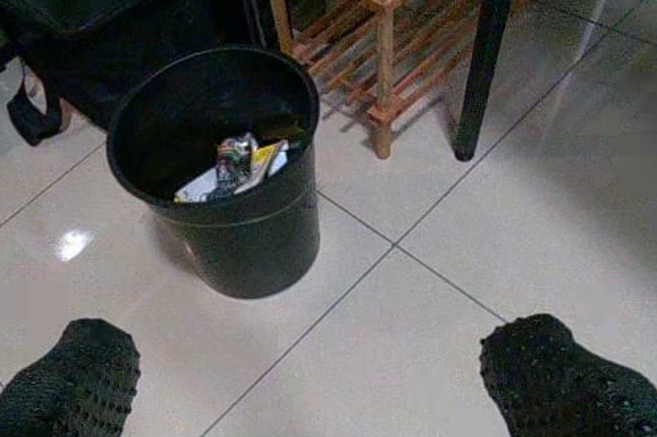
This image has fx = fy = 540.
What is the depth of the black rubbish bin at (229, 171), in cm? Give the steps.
Actual size ≈ 22.8 cm
Edge pixels: (114, 173), (314, 171)
Size in the image = √((314 − 114)² + (173 − 171)²) = 200 px
Distance from the camera = focal length × actual size / size in the image = 540 × 22.8 / 200 = 61.6 cm
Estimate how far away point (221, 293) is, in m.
0.814
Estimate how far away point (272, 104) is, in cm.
72.3
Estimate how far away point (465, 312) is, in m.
0.739
